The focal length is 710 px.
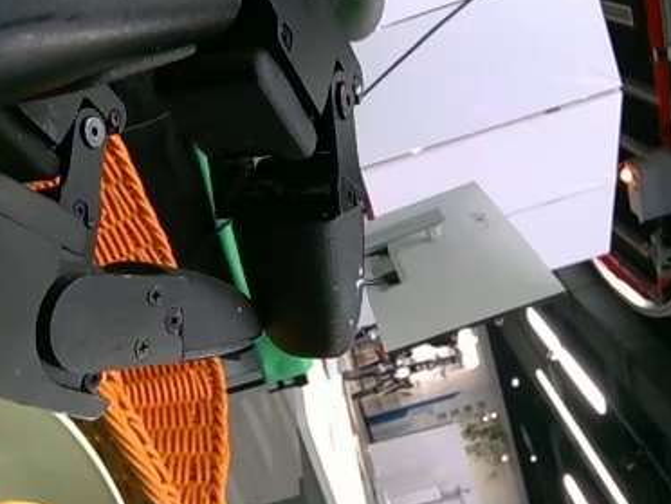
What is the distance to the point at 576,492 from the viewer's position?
16.790 ft

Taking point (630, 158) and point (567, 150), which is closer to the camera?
point (567, 150)

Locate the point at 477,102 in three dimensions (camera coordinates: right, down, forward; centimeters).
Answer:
(37.2, -39.9, 192.4)

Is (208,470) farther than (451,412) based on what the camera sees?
No

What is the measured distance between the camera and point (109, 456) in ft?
1.027

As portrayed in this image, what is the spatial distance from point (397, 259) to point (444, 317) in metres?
0.212

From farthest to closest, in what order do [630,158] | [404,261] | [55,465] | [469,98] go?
[630,158]
[469,98]
[404,261]
[55,465]

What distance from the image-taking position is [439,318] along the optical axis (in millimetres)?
1344

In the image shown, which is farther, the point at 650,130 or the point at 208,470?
the point at 650,130

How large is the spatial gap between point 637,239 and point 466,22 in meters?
3.175

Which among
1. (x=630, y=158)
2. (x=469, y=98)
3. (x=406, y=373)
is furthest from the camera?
(x=406, y=373)

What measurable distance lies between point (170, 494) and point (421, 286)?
1.120 metres

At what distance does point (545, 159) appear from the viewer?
204.1 centimetres

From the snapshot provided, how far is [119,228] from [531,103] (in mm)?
1674

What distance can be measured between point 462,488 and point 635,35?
3085 mm

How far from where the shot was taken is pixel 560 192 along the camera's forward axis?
6.935ft

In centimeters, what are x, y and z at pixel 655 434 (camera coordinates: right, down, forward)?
(201.5, 115.1, 477.8)

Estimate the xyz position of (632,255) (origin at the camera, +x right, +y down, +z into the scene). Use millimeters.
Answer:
(1878, 17, 4750)

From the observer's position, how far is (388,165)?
1.987 metres

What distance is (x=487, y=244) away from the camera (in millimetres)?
1460

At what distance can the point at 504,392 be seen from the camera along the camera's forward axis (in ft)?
16.399

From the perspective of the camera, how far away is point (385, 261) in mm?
1524

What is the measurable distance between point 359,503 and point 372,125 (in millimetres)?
971
